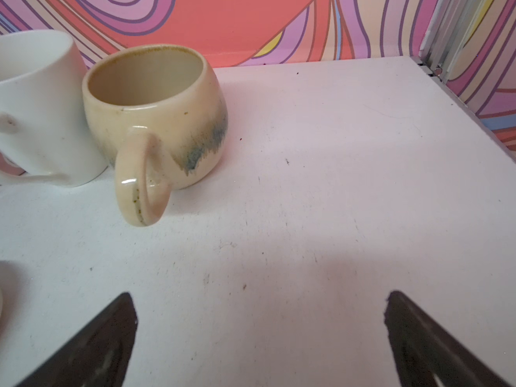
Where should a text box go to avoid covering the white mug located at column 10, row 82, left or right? right
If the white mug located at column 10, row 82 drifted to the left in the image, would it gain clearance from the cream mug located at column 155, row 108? yes
